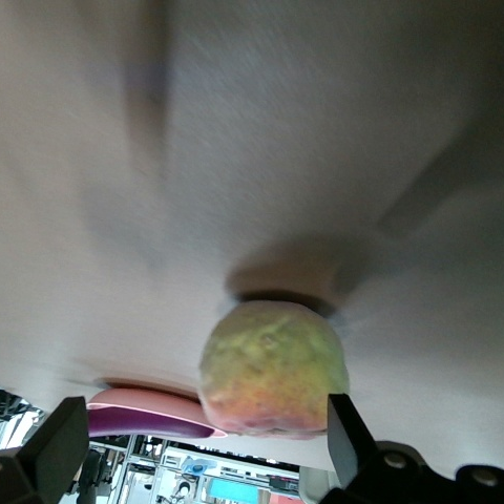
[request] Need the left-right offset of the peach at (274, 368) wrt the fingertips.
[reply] 1.1 in to the right, approximately.
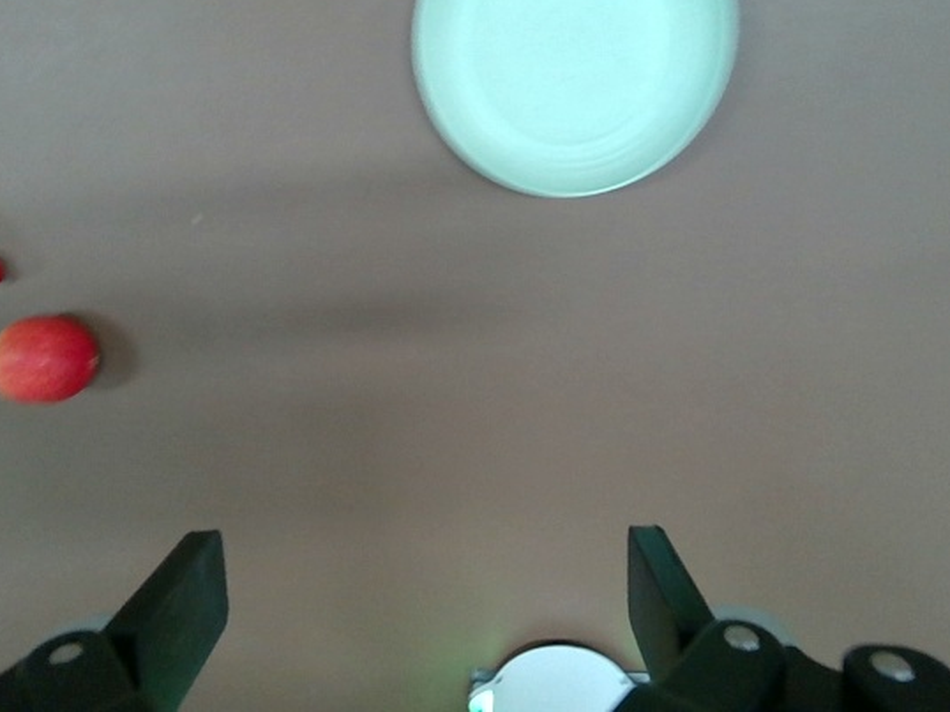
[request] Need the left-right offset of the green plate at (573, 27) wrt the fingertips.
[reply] 3.5 in to the right, approximately.
